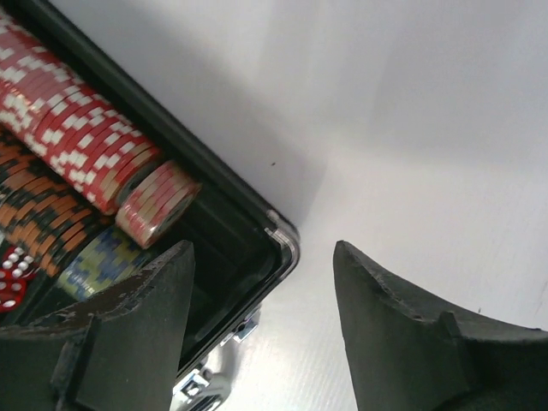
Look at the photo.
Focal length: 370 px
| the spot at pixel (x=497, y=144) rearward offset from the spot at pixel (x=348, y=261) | 0.061 m |
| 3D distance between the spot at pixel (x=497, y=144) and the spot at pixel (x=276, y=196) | 0.114 m |
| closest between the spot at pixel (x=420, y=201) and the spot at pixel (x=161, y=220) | the spot at pixel (x=161, y=220) |
